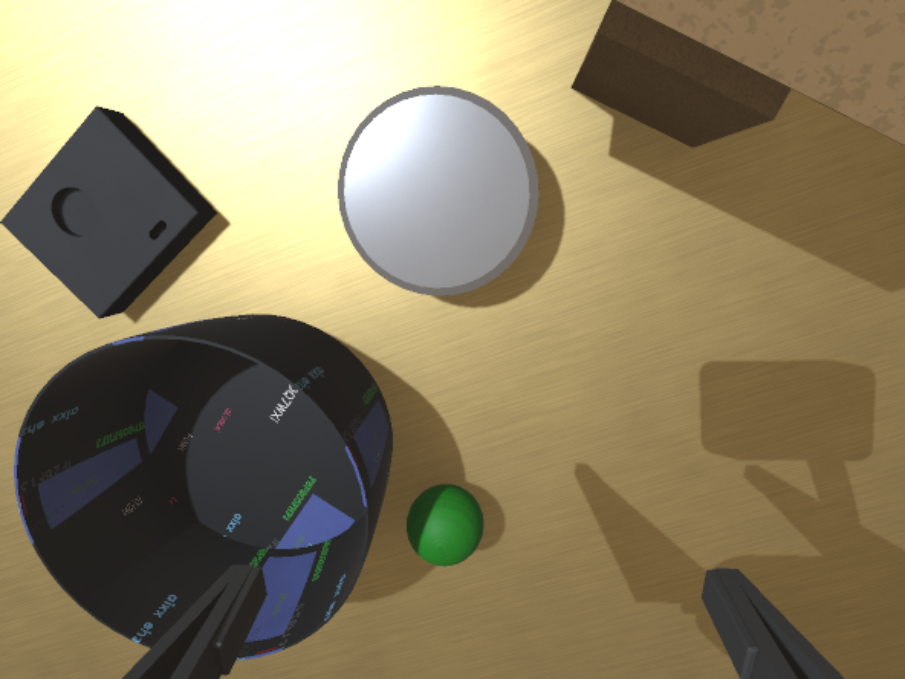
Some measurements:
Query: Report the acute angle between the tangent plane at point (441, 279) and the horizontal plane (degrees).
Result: 1
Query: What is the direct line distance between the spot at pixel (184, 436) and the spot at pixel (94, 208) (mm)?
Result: 122
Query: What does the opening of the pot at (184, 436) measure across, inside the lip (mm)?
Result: 144
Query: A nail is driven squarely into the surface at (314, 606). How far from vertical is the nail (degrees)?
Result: 87
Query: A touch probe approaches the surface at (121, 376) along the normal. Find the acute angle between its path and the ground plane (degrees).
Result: 6
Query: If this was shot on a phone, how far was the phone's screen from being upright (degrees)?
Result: 75
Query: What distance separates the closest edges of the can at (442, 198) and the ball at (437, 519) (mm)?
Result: 100
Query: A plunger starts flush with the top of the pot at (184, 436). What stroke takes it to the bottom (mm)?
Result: 69
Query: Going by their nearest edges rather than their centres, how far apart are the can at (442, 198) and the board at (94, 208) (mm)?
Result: 71
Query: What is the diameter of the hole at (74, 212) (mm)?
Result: 23
